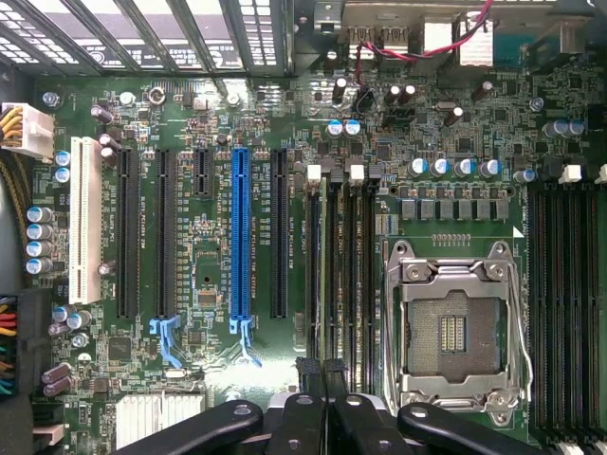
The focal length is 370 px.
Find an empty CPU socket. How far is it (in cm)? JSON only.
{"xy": [454, 327], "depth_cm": 20.7}
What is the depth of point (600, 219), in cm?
21.2
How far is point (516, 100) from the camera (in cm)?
21.3
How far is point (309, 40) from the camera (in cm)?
19.8
